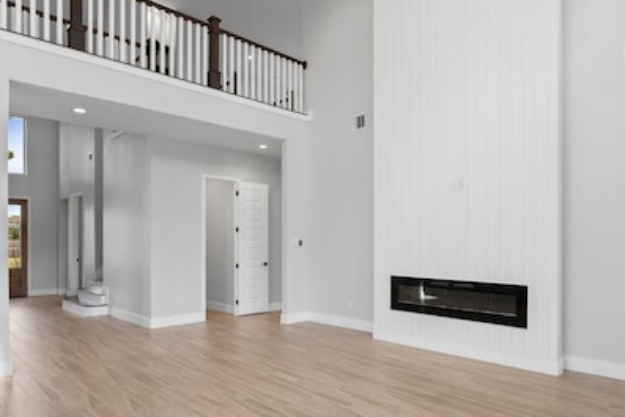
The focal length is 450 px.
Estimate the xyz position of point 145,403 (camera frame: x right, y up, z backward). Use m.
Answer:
(-1.24, -1.48, -3.44)

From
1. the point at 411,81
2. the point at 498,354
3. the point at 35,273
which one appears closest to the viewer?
the point at 498,354

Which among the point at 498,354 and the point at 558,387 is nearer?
the point at 558,387

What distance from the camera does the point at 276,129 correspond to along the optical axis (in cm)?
661

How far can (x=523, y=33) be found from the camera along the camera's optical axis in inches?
168

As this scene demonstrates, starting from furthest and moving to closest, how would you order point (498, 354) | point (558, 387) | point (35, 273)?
point (35, 273)
point (498, 354)
point (558, 387)

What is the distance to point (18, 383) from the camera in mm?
4078

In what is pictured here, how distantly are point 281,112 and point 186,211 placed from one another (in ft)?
6.83

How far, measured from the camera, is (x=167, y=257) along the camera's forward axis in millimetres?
6792

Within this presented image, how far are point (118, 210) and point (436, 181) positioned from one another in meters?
5.27

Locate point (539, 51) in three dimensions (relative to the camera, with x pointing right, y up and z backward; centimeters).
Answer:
(216, 148, -413)

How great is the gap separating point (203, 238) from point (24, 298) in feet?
19.2

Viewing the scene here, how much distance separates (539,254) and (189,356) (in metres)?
3.72

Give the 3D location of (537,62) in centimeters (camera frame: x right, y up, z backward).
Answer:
(215, 138, -414)

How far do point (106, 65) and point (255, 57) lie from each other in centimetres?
219

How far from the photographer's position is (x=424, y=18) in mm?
5159

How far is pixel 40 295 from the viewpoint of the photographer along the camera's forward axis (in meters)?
10.8

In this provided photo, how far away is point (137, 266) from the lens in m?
6.98

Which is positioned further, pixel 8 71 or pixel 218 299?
pixel 218 299

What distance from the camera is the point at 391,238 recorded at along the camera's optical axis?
534cm

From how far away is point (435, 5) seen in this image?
5045mm

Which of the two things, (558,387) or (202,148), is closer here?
(558,387)

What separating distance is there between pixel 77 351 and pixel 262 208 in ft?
11.8
